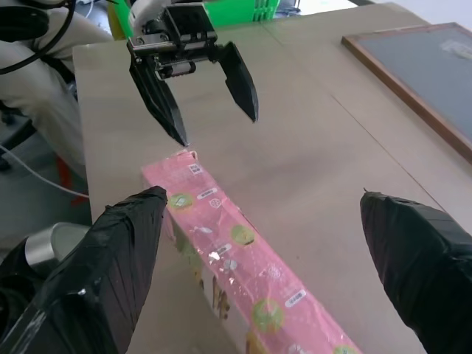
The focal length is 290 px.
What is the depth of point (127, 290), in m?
0.07
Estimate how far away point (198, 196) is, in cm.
28.4
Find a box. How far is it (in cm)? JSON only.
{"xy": [264, 306], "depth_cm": 21.9}
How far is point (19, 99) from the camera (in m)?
0.85
